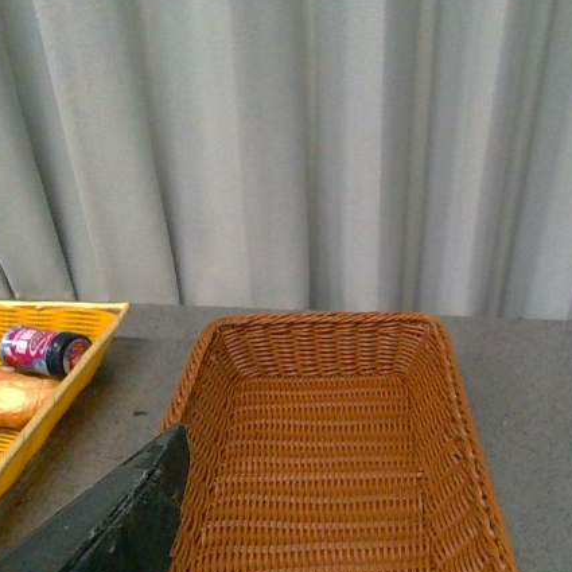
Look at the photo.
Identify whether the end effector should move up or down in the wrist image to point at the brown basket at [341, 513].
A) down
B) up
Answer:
A) down
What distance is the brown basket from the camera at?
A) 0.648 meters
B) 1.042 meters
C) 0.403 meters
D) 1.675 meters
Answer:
C) 0.403 meters
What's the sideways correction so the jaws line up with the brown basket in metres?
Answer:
left: 0.019 meters
